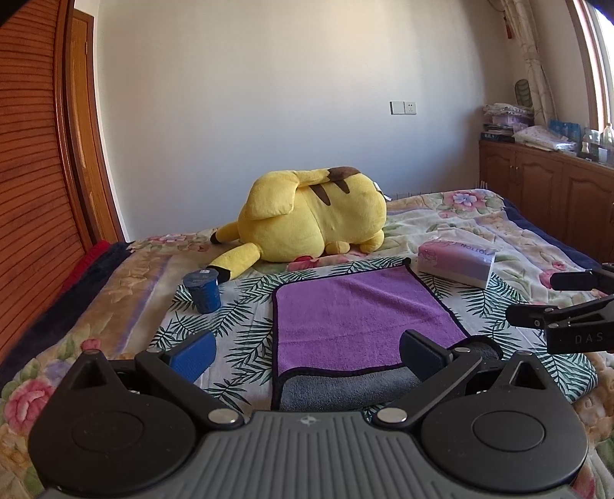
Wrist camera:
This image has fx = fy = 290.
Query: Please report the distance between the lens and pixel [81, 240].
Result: I'd say 657 mm.
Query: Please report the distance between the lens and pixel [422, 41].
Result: I'd say 1277 mm.
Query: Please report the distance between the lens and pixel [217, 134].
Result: I'd say 1460 mm.
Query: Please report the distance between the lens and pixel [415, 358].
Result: I'd say 115 mm.
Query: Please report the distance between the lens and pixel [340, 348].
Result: I'd say 382 mm.
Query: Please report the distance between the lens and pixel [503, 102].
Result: I'd say 1432 mm.
